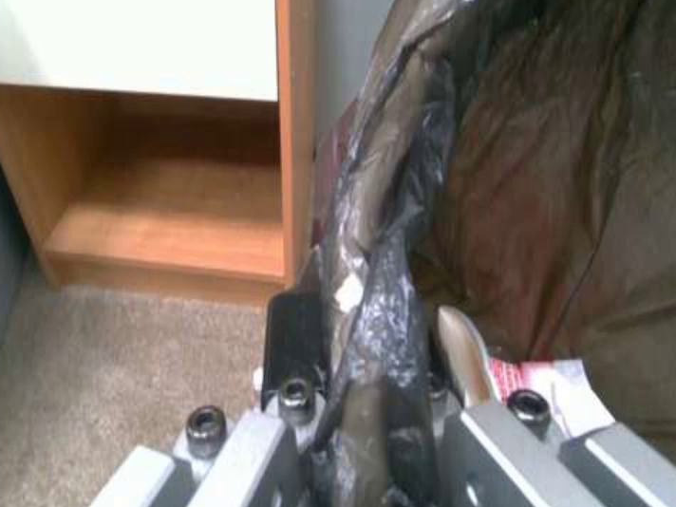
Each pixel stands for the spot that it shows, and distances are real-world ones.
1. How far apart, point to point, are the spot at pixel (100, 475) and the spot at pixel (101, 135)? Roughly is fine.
471 mm
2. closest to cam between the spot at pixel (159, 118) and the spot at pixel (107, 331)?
the spot at pixel (107, 331)
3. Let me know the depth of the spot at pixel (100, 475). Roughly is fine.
568 mm
